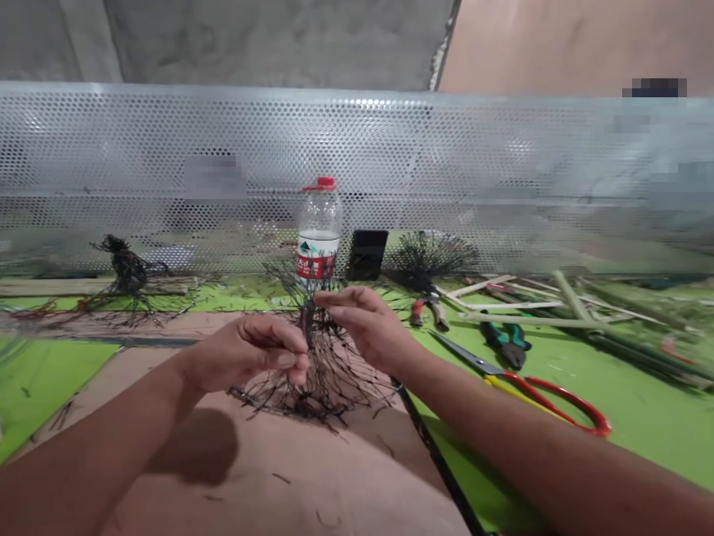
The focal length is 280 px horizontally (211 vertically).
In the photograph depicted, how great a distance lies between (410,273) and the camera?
0.72m

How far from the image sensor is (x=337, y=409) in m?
0.33

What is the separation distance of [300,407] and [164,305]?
389mm

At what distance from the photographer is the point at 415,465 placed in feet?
0.96

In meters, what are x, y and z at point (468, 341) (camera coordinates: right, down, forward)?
(0.182, 0.165, 0.533)

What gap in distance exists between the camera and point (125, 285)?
0.47 metres

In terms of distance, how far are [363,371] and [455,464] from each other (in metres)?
0.15

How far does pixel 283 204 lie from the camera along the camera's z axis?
101.3 cm

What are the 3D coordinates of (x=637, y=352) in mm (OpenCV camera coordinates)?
(438, 182, 568)

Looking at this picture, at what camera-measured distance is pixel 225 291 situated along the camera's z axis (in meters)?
0.61

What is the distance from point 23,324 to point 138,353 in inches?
11.15

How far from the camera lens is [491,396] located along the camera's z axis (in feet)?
0.95

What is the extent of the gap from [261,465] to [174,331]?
1.033 feet

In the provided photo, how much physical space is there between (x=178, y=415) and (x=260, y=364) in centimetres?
10.1

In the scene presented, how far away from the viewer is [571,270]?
1021mm

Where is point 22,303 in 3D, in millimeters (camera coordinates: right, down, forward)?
(-702, 97, 451)

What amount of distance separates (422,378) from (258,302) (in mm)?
392

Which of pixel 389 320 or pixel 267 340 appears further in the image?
pixel 389 320

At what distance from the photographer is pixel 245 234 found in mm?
1011
